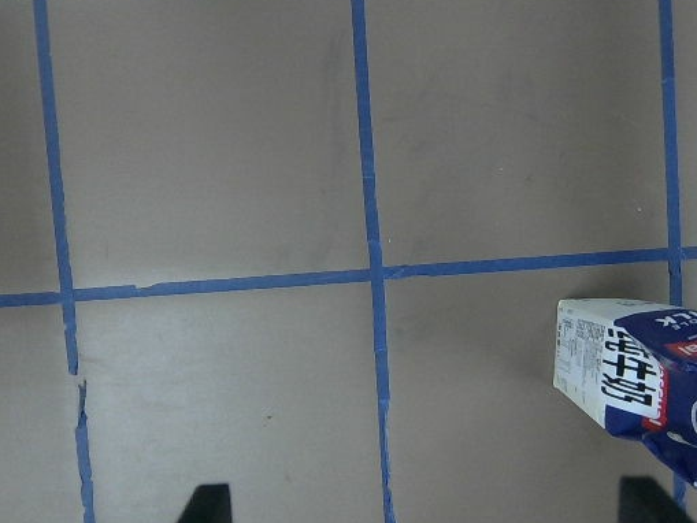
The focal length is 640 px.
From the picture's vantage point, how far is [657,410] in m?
0.362

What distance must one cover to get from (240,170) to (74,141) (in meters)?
0.129

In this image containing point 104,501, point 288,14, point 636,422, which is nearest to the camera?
point 636,422

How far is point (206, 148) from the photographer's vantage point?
0.499m

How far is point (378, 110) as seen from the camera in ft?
1.617

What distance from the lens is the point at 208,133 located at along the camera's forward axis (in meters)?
0.498

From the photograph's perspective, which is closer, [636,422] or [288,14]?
[636,422]

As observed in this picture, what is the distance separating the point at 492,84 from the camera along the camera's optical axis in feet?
1.603

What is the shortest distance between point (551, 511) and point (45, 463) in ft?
1.352

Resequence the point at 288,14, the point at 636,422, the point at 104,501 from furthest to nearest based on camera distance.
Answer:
the point at 104,501 → the point at 288,14 → the point at 636,422

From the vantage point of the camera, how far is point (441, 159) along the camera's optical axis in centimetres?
49.5

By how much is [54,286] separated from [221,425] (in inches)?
6.73

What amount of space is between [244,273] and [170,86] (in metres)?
0.154

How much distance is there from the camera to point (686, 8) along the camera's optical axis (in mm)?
479

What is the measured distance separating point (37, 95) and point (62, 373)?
0.218 m

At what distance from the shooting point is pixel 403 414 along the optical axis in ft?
1.677

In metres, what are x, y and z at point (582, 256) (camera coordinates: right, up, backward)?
(0.185, 0.004, -0.497)

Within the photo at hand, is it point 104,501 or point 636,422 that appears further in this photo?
point 104,501

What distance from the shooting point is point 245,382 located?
20.19 inches

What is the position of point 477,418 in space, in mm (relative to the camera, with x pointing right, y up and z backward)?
(104, -127, -510)

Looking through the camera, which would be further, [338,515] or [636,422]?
[338,515]

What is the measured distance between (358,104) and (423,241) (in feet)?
0.387

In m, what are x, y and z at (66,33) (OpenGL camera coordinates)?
(-0.215, 0.174, -0.495)
